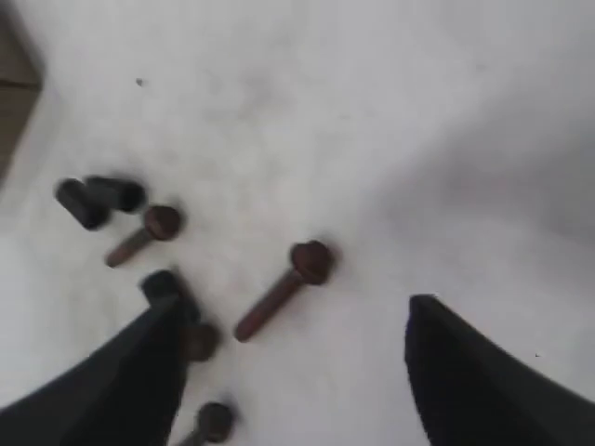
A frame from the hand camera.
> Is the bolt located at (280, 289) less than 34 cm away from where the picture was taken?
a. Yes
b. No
a
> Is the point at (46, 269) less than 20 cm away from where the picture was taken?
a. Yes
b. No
b
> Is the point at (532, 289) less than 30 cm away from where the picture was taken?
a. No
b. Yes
b
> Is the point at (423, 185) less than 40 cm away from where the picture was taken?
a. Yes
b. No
a
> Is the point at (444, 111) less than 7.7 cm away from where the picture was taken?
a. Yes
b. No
b
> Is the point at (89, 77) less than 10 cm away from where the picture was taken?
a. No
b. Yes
a
